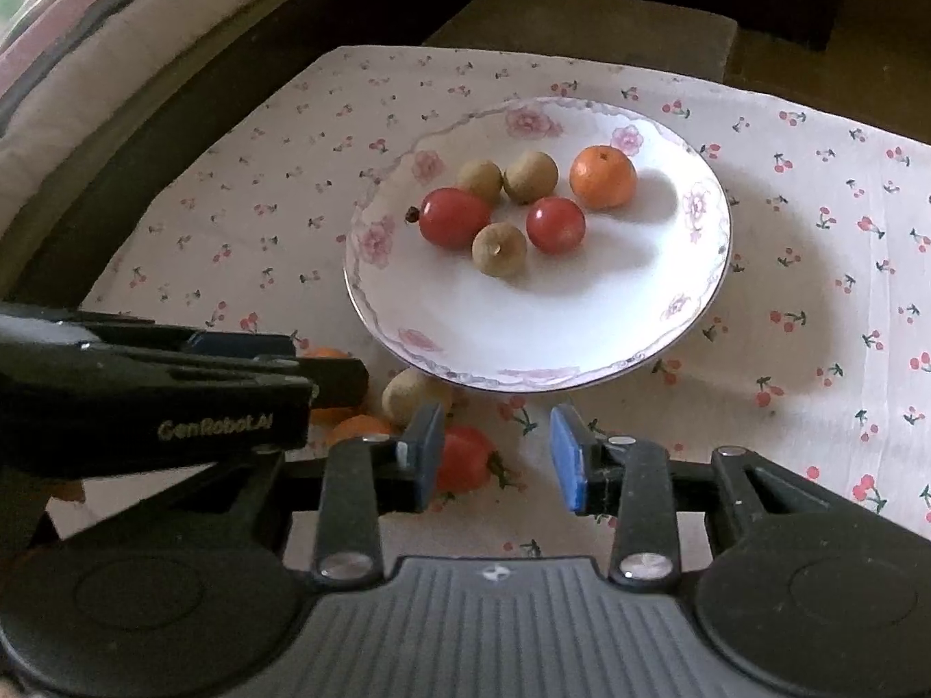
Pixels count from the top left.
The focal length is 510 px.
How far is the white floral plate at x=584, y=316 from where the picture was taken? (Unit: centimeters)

about 23.1 cm

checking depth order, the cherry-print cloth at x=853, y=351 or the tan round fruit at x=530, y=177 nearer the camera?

the cherry-print cloth

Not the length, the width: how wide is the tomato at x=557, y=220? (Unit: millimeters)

about 28 mm

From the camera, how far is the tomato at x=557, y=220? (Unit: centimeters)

about 23.9 cm

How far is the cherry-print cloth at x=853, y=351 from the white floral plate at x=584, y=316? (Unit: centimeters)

about 13.6 cm

